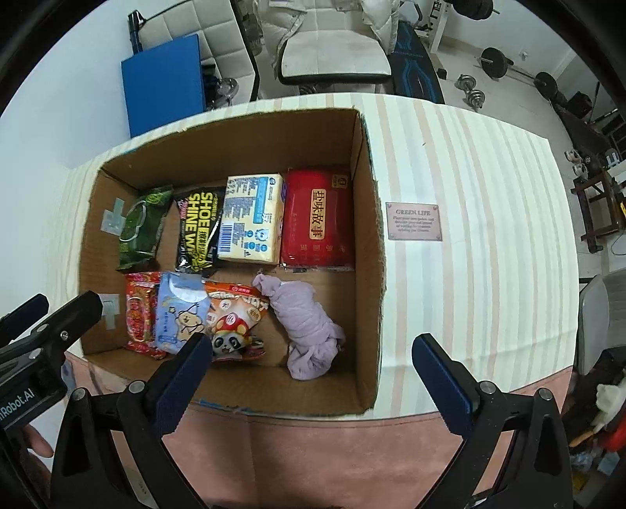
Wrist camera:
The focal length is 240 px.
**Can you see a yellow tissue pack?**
yes

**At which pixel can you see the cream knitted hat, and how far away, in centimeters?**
I can't see the cream knitted hat here.

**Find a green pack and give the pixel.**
(x=143, y=226)

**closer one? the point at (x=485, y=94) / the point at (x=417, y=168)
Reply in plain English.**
The nearer to the camera, of the point at (x=485, y=94) and the point at (x=417, y=168), is the point at (x=417, y=168).

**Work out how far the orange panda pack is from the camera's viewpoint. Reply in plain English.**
Looking through the camera, the orange panda pack is about 21.9 centimetres away.

